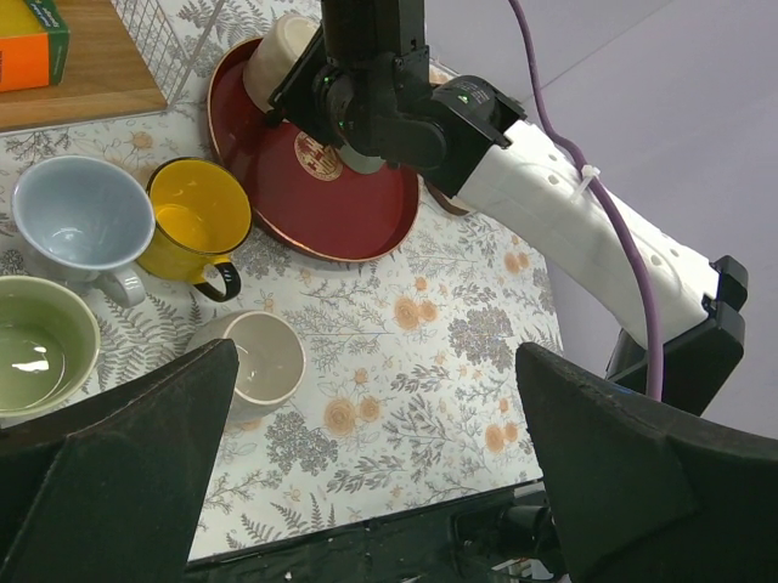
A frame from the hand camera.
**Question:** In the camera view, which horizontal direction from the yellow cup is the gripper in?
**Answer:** Right.

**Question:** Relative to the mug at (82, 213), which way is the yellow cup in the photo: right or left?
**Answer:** Right.

